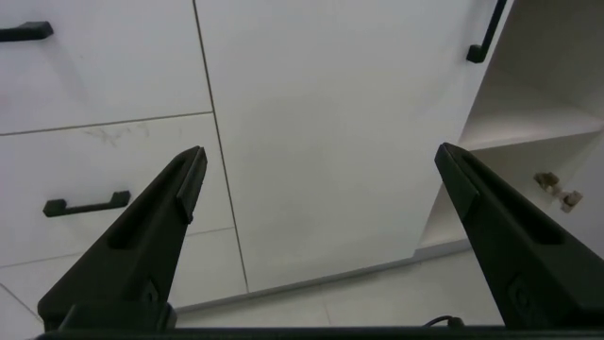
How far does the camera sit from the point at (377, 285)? 78.6 centimeters
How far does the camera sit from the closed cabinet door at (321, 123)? 43.6 centimeters
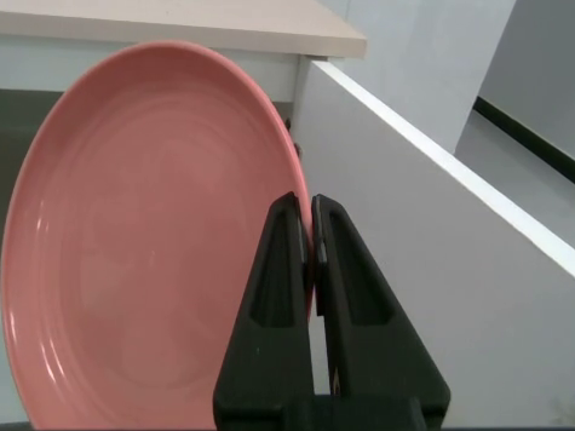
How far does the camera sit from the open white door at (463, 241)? 21.0 centimeters
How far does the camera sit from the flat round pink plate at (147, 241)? 17.1 centimeters
